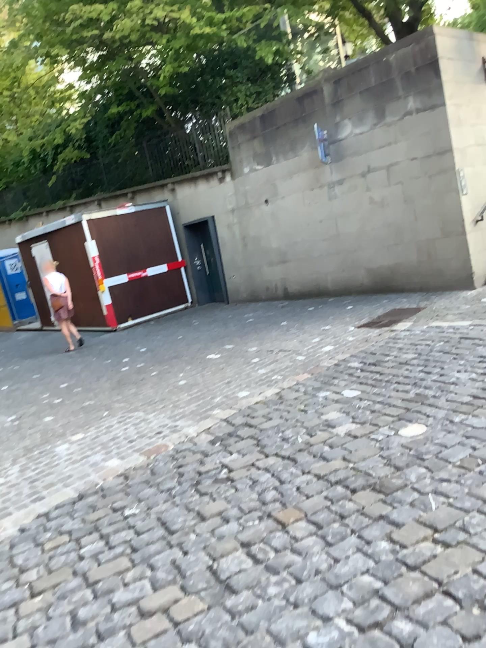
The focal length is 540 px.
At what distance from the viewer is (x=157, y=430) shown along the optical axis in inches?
173

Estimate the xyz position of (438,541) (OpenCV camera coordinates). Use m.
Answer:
(0.78, 0.89, 2.14)

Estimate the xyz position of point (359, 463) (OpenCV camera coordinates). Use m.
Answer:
(0.66, 0.82, 3.01)

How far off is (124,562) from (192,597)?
1.66ft

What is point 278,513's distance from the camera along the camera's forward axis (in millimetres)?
2656

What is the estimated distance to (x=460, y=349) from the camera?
4727 mm

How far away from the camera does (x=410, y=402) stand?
148 inches

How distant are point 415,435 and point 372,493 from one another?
0.71 metres

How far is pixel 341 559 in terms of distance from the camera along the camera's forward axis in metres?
2.18

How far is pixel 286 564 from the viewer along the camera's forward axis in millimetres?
2230

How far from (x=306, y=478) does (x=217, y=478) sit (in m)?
0.58

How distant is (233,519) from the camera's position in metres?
2.71

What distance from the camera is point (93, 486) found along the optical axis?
353 cm

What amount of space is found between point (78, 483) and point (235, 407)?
1458 mm

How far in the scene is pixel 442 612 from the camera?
1776mm

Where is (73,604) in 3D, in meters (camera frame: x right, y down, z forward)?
(-0.71, 1.21, 2.26)
